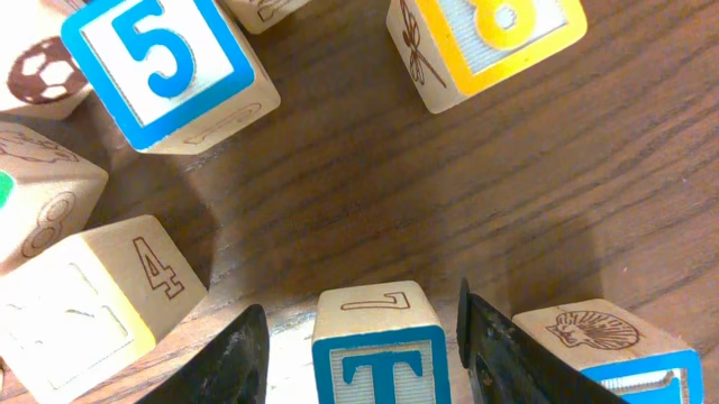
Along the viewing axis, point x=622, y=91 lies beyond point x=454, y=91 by 28 mm.
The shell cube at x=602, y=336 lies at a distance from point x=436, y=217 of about 52 mm.
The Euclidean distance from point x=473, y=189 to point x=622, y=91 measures 52 mm.
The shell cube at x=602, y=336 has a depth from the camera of 92 mm.
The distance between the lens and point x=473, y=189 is 108 mm.
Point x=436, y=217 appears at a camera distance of 109 mm.
